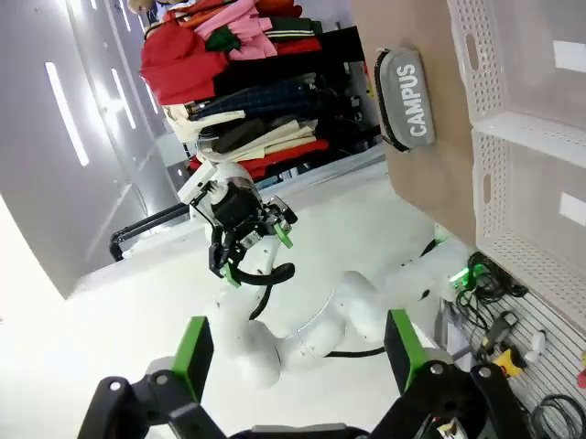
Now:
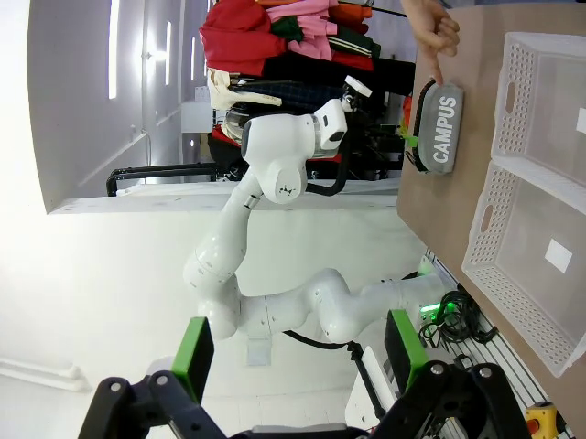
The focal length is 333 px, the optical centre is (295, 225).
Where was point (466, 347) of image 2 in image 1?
[506, 303]
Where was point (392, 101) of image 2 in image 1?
[353, 68]
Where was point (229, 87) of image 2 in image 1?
[189, 117]
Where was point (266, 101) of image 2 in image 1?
[230, 118]
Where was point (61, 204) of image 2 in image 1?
[76, 285]
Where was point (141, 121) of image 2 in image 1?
[122, 173]
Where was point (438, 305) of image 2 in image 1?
[466, 270]
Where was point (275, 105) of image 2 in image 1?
[239, 118]
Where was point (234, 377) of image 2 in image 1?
[298, 384]
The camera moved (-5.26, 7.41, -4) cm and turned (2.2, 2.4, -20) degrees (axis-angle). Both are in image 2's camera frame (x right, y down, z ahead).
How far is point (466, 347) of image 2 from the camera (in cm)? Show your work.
Match in image 1: (506, 303)
Lens distortion: too large to triangulate
Depth by eye ~ 80.2 cm
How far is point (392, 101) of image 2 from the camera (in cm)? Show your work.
Match in image 1: (353, 68)
Lens distortion: too large to triangulate
Depth by eye ~ 272.2 cm
